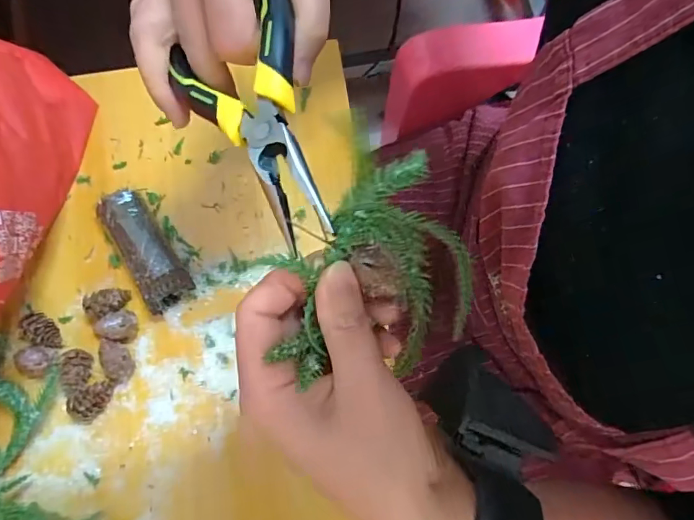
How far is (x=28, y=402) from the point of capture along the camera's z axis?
0.37m

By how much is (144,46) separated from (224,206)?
19.8 cm

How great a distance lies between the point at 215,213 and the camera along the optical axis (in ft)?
1.34

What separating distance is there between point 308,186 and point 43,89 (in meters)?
0.36

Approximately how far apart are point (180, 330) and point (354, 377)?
0.25m

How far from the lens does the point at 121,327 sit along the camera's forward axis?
0.37 m

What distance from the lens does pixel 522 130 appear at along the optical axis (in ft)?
0.83

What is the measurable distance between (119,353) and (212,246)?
11.3 cm

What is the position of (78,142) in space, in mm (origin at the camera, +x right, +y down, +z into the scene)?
(-246, -108, 426)

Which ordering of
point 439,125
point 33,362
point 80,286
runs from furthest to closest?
point 439,125
point 80,286
point 33,362

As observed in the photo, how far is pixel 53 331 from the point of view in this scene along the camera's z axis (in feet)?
1.23

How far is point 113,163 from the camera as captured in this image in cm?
42.4

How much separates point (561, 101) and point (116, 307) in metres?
0.35

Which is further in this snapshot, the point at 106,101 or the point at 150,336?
the point at 106,101

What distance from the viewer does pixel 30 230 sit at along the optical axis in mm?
351

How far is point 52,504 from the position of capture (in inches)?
14.01

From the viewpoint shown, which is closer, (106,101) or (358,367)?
(358,367)

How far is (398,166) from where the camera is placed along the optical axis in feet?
0.62

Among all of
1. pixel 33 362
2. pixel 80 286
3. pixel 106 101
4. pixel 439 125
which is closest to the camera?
pixel 33 362

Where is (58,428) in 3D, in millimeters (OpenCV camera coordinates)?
(-229, 134, 368)

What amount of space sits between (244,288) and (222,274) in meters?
0.02

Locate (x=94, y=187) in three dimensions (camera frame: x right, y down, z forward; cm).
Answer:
(-22.8, -6.6, 42.0)

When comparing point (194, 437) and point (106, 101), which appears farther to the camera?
point (106, 101)
